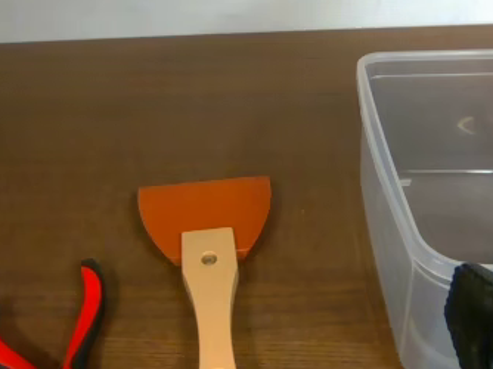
the pliers @ (5, 357) lateral offset from jaws	left: 11.6 cm
required lateral move for the container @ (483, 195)	right
the pliers @ (5, 357) vertical misalignment, end effector frame	down: 15.2 cm
